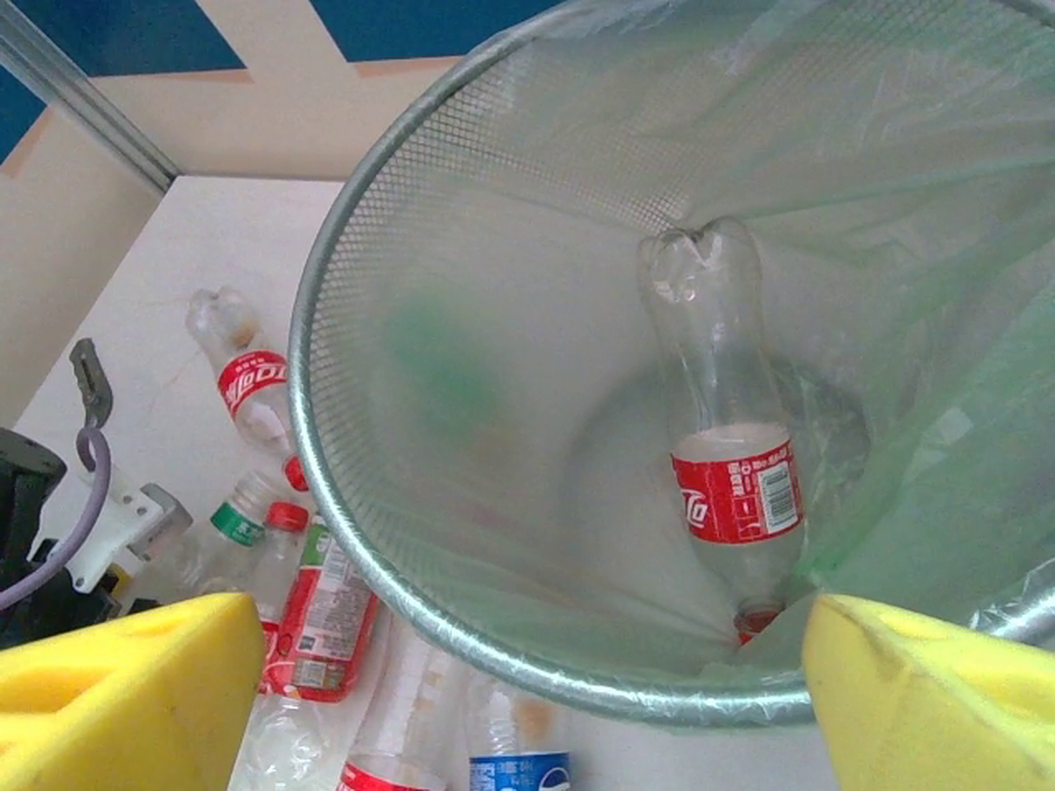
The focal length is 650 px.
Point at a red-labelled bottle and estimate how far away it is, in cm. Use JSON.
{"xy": [701, 276], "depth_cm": 31.8}
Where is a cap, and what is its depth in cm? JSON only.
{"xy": [287, 518], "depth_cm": 48.7}
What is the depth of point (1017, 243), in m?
0.214
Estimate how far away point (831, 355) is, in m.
0.340
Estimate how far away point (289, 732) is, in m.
0.448
